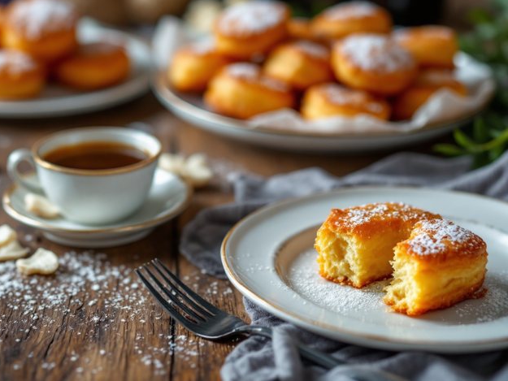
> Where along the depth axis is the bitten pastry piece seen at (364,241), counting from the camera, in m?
That's 0.652 m.
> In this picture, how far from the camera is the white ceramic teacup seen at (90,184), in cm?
Its depth is about 72.5 cm.
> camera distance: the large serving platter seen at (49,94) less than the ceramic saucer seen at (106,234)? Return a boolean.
False
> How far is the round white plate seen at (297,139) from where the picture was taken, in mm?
Roughly 855 mm from the viewpoint.
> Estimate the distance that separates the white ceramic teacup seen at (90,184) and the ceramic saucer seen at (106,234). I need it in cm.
Looks like 3.9 cm.
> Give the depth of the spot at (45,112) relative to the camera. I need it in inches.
I'd say 38.0 in.
